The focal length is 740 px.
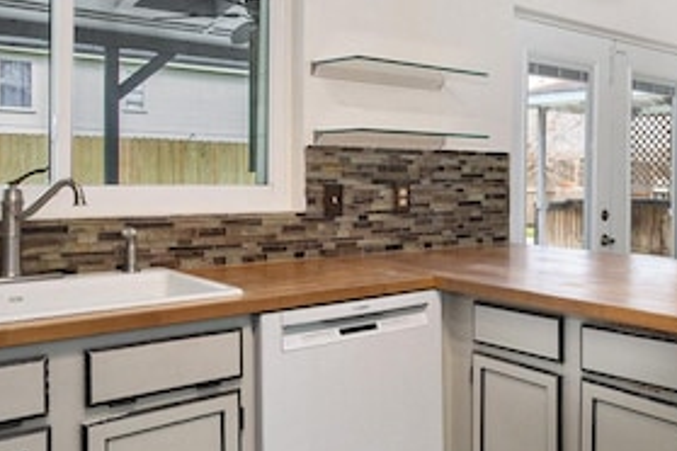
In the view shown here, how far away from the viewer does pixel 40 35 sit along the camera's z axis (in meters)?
2.39

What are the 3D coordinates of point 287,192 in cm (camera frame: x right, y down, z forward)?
(-17, -12, 276)

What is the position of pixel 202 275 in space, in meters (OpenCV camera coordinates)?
(-0.40, 0.14, 2.42)

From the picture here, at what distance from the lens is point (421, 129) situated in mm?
3011

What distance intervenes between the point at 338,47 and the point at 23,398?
1.59 meters

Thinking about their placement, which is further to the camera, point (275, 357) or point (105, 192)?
point (105, 192)

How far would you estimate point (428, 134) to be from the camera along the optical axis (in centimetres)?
293

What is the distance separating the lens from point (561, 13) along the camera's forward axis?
345 cm

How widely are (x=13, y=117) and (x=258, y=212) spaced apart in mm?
786

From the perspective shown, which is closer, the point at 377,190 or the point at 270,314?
the point at 270,314

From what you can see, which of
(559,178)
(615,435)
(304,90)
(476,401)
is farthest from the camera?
(559,178)

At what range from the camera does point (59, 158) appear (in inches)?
94.5

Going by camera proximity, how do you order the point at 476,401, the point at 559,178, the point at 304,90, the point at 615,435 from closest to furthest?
the point at 615,435, the point at 476,401, the point at 304,90, the point at 559,178

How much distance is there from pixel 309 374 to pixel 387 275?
40 cm

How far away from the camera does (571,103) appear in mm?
3610

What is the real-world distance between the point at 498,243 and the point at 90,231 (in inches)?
67.1

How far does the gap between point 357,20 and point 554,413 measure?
1.61m

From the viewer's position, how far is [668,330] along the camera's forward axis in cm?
160

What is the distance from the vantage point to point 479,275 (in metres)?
2.28

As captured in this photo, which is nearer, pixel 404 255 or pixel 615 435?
pixel 615 435

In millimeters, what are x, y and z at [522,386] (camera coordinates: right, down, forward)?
(535, 461, 2107)

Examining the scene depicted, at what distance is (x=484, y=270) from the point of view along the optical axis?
2.39m

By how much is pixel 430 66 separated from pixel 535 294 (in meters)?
1.27
